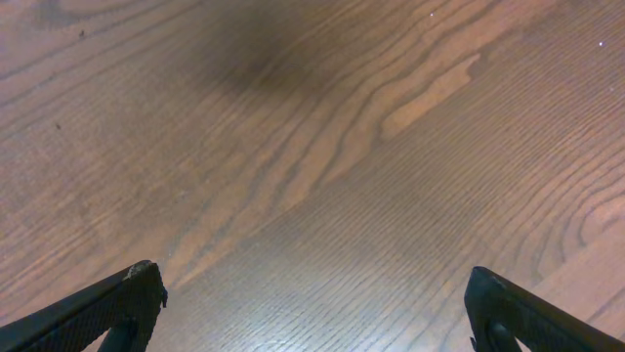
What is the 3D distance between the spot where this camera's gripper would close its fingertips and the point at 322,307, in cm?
19.3

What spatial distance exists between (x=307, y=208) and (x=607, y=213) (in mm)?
274

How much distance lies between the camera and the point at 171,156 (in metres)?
0.278

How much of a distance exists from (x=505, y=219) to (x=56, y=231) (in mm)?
394

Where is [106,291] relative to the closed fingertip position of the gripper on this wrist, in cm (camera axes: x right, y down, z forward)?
(-4.8, -0.7, -2.0)

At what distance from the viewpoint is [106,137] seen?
277 millimetres

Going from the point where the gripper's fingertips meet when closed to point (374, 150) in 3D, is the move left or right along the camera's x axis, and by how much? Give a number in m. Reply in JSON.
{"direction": "right", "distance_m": 0.058}

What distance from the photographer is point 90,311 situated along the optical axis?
0.227ft

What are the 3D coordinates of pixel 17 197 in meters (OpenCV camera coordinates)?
(-0.252, 0.019, 0.270)

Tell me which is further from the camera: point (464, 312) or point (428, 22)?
point (428, 22)

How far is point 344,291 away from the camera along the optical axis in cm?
27.2

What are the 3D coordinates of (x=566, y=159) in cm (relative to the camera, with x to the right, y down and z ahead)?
(23.7, -1.4, 28.9)

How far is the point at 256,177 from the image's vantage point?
27.9 cm

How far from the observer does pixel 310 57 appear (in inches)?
11.41

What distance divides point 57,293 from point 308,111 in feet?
0.866

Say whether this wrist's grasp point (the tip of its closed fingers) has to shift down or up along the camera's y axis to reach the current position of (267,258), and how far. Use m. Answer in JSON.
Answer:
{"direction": "down", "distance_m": 0.037}

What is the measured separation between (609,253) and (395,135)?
22.0 cm

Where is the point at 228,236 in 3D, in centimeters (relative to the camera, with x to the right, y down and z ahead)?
(-7.0, 5.3, 27.3)

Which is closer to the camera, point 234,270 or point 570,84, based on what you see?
point 234,270

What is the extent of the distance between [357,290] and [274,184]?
4.60 inches

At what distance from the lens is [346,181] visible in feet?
0.922

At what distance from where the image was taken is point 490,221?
11.10 inches

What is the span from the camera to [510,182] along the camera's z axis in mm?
286

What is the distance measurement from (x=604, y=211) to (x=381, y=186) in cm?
20.7
